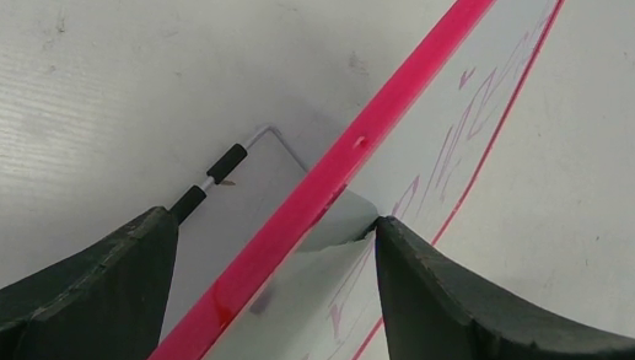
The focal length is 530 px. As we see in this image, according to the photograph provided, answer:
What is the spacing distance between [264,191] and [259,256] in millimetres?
243

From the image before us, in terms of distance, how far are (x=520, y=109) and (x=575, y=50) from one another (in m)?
0.108

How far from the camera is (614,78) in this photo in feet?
1.835

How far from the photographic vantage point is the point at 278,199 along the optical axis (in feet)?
1.120

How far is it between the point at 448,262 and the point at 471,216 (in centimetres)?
34.7

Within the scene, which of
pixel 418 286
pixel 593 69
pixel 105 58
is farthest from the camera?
pixel 593 69

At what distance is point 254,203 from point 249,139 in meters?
0.040

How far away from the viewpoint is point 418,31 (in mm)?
410

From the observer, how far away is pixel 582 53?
0.530 m

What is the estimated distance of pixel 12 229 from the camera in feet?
0.850

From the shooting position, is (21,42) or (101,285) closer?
(101,285)

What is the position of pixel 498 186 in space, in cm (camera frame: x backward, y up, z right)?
(-45.8, -0.5, 15.2)

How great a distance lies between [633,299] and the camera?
1.867 feet

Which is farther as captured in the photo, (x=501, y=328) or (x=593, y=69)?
(x=593, y=69)

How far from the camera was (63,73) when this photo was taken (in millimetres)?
273

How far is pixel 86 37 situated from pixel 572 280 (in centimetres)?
46.6

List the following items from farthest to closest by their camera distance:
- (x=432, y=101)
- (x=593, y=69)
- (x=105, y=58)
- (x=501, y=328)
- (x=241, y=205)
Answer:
(x=593, y=69) → (x=241, y=205) → (x=105, y=58) → (x=432, y=101) → (x=501, y=328)

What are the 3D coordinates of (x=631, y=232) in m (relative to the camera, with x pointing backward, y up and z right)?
(-0.570, -0.055, 0.328)

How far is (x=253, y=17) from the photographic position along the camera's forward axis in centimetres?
33.4

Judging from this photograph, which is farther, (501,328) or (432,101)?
(432,101)

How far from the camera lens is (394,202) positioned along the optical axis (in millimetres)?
161

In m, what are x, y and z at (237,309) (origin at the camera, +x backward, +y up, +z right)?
(-0.092, -0.022, -0.014)

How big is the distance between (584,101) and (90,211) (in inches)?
18.33
